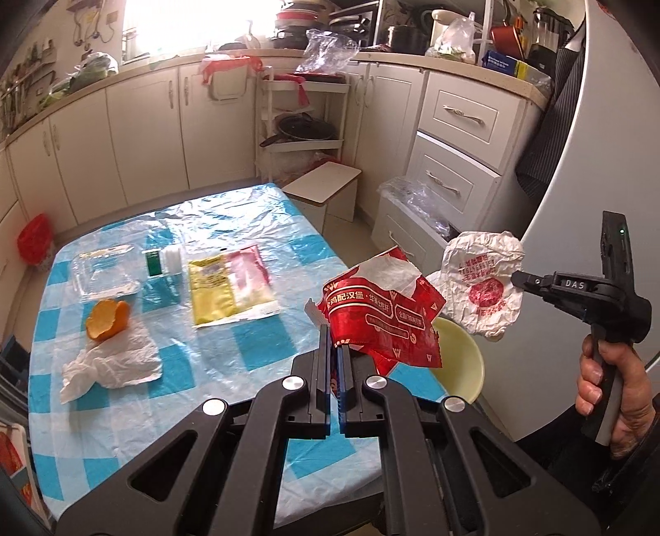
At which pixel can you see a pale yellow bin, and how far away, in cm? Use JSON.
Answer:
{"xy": [462, 363], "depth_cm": 48.1}

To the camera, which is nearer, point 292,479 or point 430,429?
point 430,429

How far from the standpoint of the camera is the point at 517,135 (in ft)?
1.388

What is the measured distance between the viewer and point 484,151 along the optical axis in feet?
1.691

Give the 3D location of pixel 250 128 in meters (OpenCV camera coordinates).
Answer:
(-0.378, -0.681, 1.065)

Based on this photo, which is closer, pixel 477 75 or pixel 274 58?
pixel 477 75

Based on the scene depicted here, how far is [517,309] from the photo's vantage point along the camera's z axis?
0.217 meters

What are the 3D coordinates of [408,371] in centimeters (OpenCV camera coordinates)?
(8.0, 10.4, 23.1)

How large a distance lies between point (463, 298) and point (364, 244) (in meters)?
0.810

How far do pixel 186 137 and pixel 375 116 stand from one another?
0.856m

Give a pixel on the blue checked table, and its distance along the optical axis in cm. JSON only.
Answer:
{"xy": [256, 346], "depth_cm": 24.2}

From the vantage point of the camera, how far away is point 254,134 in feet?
3.603

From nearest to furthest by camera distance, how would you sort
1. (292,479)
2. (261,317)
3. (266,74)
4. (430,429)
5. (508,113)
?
(430,429)
(292,479)
(261,317)
(508,113)
(266,74)

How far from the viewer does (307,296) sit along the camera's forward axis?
0.296m

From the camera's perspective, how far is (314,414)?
0.068m

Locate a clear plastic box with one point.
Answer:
[103,267]

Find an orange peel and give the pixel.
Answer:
(107, 320)

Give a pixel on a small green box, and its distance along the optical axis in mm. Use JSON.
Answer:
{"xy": [155, 263], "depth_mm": 261}

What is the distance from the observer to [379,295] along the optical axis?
0.135 metres

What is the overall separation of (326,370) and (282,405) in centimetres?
2.6

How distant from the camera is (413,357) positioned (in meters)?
0.129

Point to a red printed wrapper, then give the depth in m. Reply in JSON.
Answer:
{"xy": [384, 313], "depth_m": 0.129}

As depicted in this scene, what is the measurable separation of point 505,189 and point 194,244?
0.724 meters
